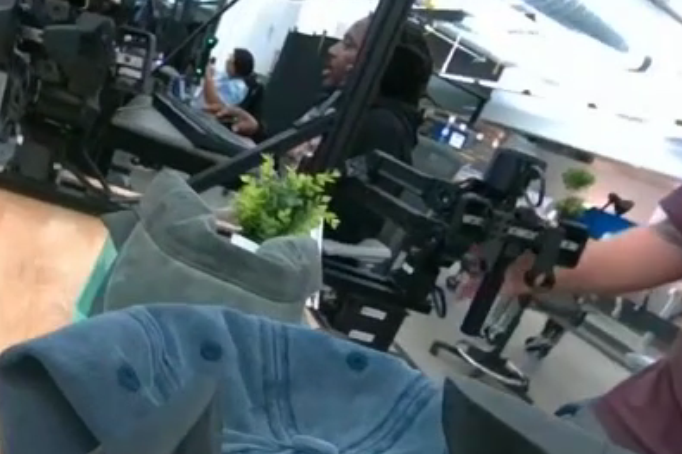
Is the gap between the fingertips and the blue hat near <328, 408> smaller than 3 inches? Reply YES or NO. NO.
